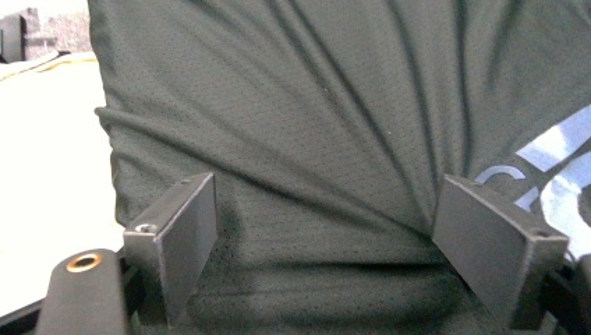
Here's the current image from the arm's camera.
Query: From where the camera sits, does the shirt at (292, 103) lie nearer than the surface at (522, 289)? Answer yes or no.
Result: No
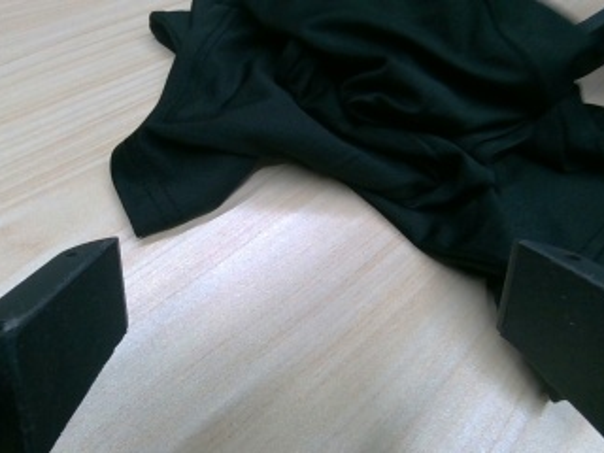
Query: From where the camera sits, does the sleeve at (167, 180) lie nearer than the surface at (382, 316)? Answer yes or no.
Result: No
